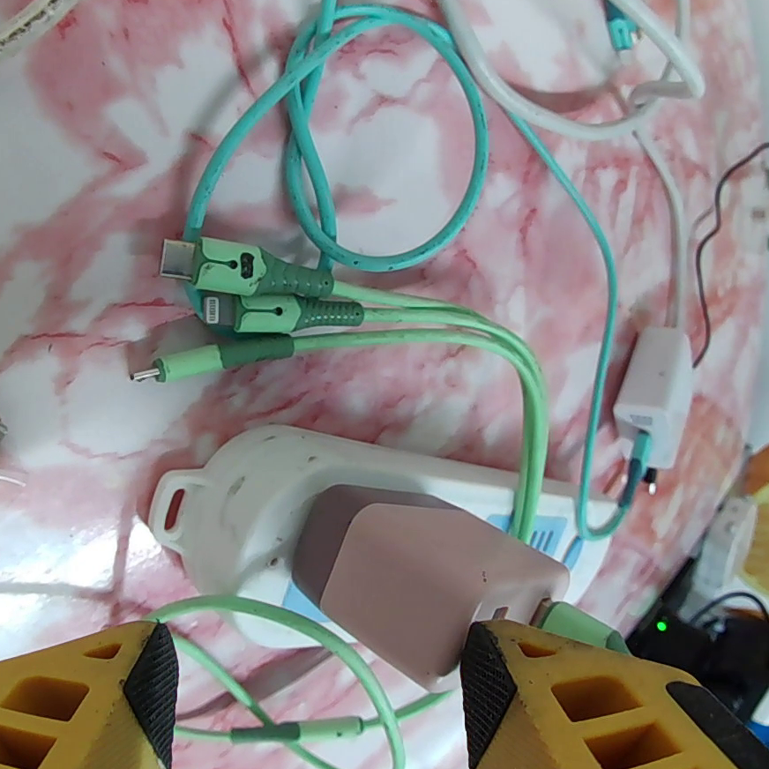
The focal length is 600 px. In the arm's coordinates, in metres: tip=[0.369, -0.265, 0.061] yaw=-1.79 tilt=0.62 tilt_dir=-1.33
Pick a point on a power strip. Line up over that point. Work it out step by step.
Power strip: at (232, 518)
Spot straight below the gripper: (175, 523)
Offset right in the image ≈ 0.009 m
Offset up in the image ≈ 0.005 m
Image right, in the arm's axes = (cos(yaw), sin(yaw)) = (cos(-1.79), sin(-1.79)) = (-0.217, -0.976)
Image up, in the arm's axes = (-sin(yaw), cos(yaw)) = (0.976, -0.217)
Move = offset right × image right + offset up × image up = 0.009 × (-0.217, -0.976) + 0.005 × (0.976, -0.217) = (0.003, -0.010) m
New position = tip + move = (0.369, -0.265) + (0.003, -0.010) = (0.372, -0.275) m
Distance to move = √(0.003² + (-0.010)²) = 0.010 m
Lined up before the move (within 0.02 m)? 0.010 < 0.02, so yes
